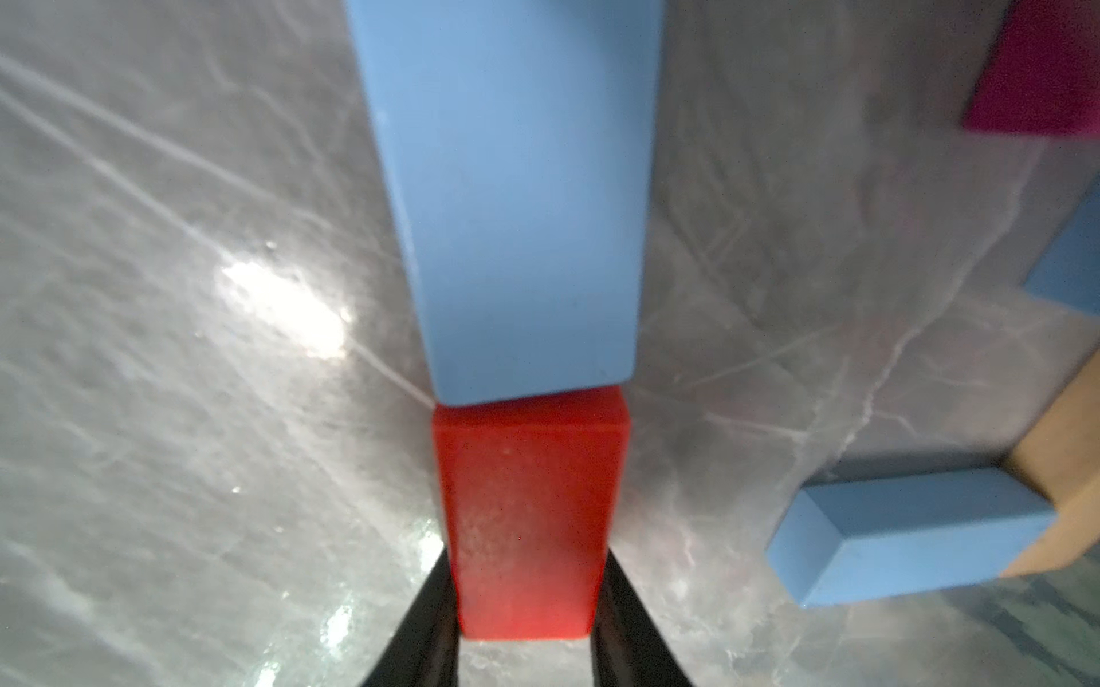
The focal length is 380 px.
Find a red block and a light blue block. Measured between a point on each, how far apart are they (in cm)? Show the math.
Red block: pixel (529, 456), depth ~ 6.0 cm
Light blue block: pixel (903, 535), depth ~ 9.1 cm
Difference across the image ~ 9.2 cm
Depth difference = 9.1 - 6.0 = 3.1 cm
Total distance = sqrt(difference across the image**2 + depth difference**2) = sqrt(9.2**2 + 3.1**2) = 9.7 cm
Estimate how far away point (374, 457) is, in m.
0.08
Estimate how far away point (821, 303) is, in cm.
7.3
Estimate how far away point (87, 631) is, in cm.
9.0
